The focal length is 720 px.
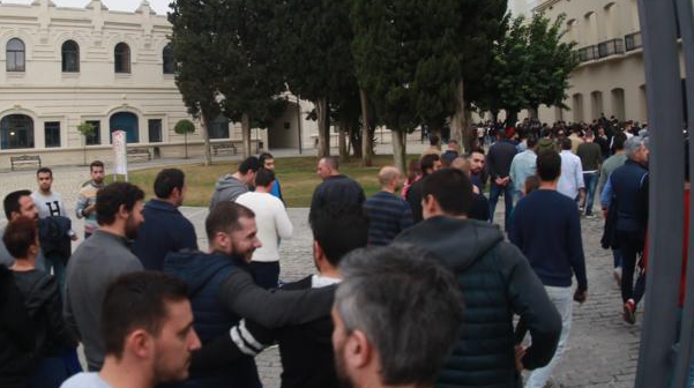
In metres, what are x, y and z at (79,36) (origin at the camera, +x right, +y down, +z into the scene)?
(-17.61, -10.34, 45.82)

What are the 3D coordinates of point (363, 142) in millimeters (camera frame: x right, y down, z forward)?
(660, -2385, 33793)

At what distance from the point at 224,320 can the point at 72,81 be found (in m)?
46.1

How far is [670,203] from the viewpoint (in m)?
2.12

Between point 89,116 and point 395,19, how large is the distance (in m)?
28.7

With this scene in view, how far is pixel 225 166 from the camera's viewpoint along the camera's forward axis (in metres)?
37.2

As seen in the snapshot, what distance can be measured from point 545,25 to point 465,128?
22.5 ft

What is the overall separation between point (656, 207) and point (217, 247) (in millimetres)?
2107

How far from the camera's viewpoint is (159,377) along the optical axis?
223 centimetres

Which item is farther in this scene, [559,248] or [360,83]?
[360,83]

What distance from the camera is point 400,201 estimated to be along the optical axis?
6605mm

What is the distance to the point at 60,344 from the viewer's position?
405 cm

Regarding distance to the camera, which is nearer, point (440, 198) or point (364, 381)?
point (364, 381)

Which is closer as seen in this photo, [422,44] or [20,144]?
[422,44]

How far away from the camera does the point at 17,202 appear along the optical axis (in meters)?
6.28

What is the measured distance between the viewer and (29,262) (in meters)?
4.12

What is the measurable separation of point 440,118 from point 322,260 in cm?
2103

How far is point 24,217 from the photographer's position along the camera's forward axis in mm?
4153

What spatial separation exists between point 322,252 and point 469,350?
791 millimetres

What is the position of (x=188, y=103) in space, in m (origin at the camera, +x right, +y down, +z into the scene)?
(-8.45, -4.81, 37.58)

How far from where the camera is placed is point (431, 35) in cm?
2369

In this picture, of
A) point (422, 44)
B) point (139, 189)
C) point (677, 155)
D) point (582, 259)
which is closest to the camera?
point (677, 155)

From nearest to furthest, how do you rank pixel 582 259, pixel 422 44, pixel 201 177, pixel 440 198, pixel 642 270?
pixel 440 198
pixel 582 259
pixel 642 270
pixel 422 44
pixel 201 177
